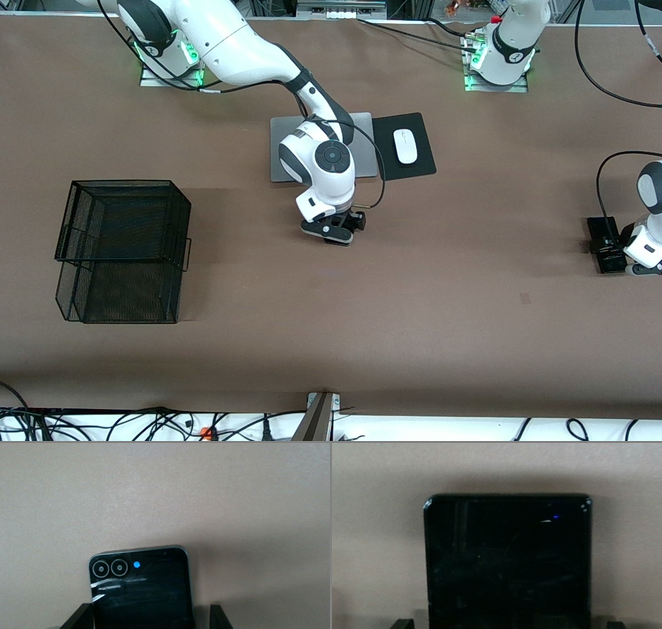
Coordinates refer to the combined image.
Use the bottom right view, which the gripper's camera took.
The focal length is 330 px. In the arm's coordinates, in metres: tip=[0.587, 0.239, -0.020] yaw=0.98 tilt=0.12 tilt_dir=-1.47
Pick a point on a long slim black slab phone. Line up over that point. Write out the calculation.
Long slim black slab phone: pixel (509, 584)
Going straight down, the gripper lands at: (511, 628)
Offset right in the image ≈ 0.005 m
Offset up in the image ≈ 0.035 m
Image right, in the arm's axes = (cos(yaw), sin(yaw)) = (cos(0.98), sin(0.98)) = (0.557, 0.830)
Image up, in the arm's axes = (-sin(yaw), cos(yaw)) = (-0.830, 0.557)
Move = offset right × image right + offset up × image up = 0.005 × (0.557, 0.830) + 0.035 × (-0.830, 0.557) = (-0.026, 0.024) m
New position = tip + move = (0.587, 0.239) + (-0.026, 0.024) = (0.561, 0.263) m
Distance to move = √((-0.026)² + 0.024²) = 0.035 m
Lined up to begin with (within 0.02 m)? 0.035 ≥ 0.02, so no
